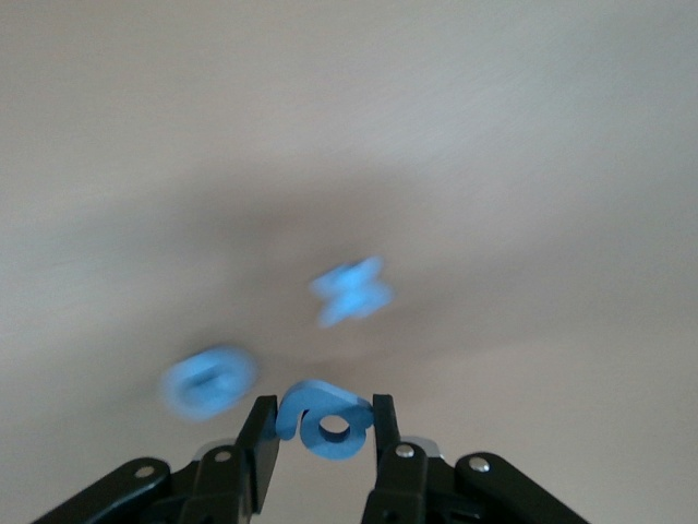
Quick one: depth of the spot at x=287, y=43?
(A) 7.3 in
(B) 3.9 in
A
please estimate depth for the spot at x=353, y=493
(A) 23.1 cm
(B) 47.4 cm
A
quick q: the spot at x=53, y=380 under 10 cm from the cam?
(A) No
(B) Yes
A
